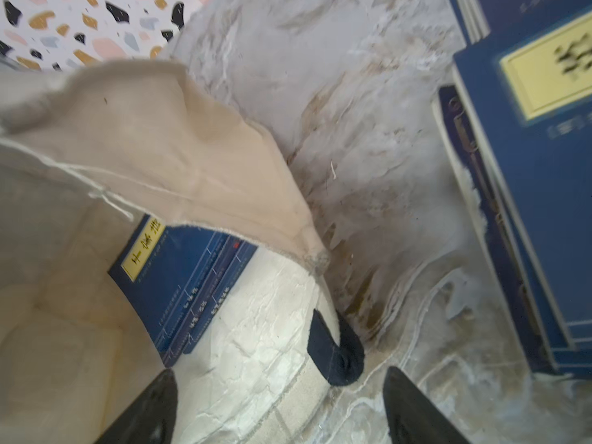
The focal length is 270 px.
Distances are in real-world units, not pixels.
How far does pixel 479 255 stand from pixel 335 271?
98 millimetres

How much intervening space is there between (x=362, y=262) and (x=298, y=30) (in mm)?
270

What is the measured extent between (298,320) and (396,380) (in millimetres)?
145

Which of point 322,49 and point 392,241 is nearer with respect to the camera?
point 392,241

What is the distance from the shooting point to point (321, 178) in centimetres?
25.9

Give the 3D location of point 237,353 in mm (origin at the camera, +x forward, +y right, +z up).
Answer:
(256, -56, -116)

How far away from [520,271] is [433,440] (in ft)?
0.335

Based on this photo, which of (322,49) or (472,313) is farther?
(322,49)

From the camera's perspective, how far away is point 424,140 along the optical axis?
216 millimetres

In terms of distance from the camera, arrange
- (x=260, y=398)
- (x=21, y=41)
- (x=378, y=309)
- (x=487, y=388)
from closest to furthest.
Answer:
1. (x=487, y=388)
2. (x=378, y=309)
3. (x=260, y=398)
4. (x=21, y=41)

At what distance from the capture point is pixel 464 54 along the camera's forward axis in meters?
0.142

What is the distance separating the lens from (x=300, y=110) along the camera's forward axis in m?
0.296

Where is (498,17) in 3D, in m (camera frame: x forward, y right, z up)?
(0.160, 0.111, 0.105)

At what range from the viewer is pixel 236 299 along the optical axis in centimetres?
26.9

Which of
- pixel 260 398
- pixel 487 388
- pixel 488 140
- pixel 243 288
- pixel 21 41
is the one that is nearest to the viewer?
pixel 488 140

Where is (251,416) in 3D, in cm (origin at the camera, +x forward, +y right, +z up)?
(23.6, -4.0, -15.9)

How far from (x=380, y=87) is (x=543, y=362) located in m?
0.211

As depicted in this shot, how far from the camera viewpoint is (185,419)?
0.270 metres

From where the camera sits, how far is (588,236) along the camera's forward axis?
112 mm

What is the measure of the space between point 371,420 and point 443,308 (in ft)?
0.283

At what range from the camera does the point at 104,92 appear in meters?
0.157

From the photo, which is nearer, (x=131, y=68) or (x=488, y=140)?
(x=488, y=140)

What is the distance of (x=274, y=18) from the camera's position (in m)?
0.363
